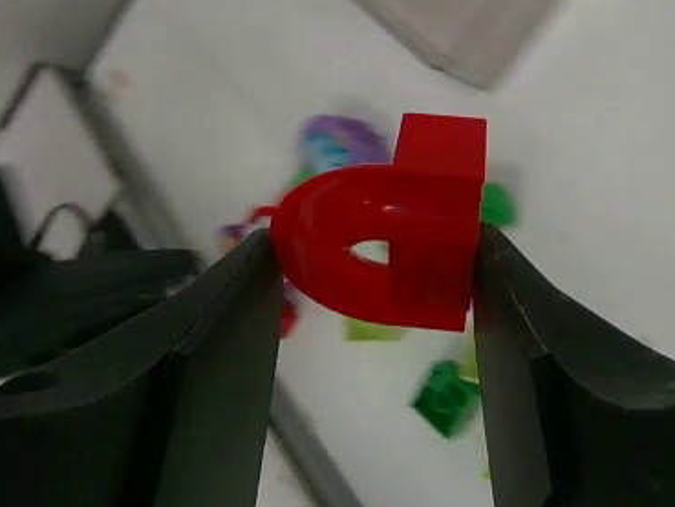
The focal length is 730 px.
the small green brick seen at (447, 399)_width = 3.3 cm
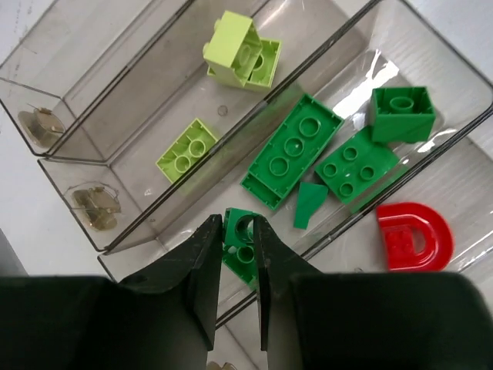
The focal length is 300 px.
the green brick seen at (309, 127)_width = 3.2 cm
